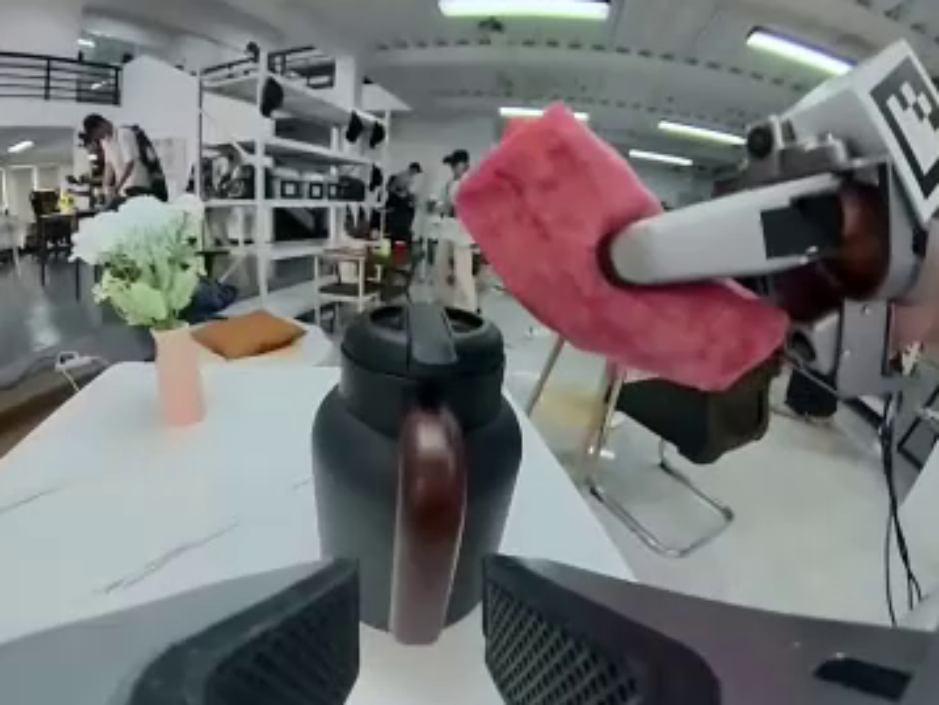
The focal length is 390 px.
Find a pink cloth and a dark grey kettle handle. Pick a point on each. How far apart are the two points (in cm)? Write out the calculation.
Pink cloth: at (549, 200), depth ≈ 14.3 cm
Dark grey kettle handle: at (431, 496), depth ≈ 13.9 cm
Difference in the image plane ≈ 12.1 cm
Depth difference = 14.3 − 13.9 = 0.4 cm
Total distance = √(difference in the image plane² + depth difference²) = √(12.1² + 0.4²) = 12.1 cm
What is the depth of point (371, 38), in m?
3.451
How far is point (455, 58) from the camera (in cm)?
373.2
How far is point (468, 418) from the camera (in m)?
0.203
